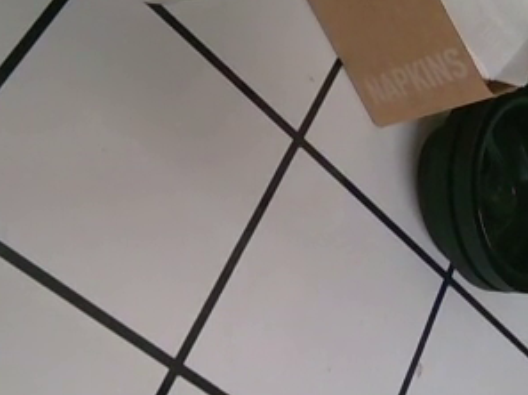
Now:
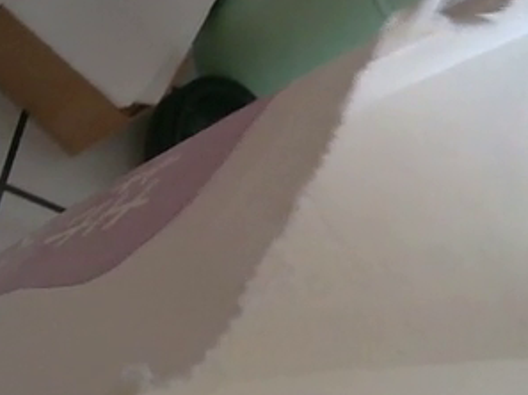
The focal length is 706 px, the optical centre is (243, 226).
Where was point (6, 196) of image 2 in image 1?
[298, 156]
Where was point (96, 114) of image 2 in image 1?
[442, 83]
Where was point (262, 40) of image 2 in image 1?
out of view
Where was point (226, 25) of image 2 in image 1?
out of view
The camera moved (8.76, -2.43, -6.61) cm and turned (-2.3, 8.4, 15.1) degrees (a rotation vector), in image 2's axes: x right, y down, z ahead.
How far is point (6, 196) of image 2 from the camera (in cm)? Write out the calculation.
Match in image 1: (298, 156)
Lens distortion: small
Corrected for the turn = (298, 156) rotated by (2.3, -8.4, -15.1) degrees = (171, 129)
Disparity in x = 171 − 6 = 165 px
Pixels from centre = 171 − 243 = -72 px
Depth = (focal length × move right − pixels from centre × move ahead) / disparity = (706 × 8.76 − (-72) × (-6.61)) / 165 = (6184.56 − 475.92) / 165 = 5708.64 / 165 = 34.6 cm
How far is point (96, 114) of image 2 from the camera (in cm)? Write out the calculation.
Match in image 1: (442, 83)
Lens distortion: small
Corrected for the turn = (442, 83) rotated by (2.3, -8.4, -15.1) degrees = (290, 25)
Disparity in x = 290 − 96 = 194 px
Pixels from centre = 290 − 243 = 47 px
Depth = (focal length × move right − pixels from centre × move ahead) / disparity = (706 × 8.76 − 47 × (-6.61)) / 194 = (6184.56 − (-310.67)) / 194 = 6495.23 / 194 = 33.5 cm
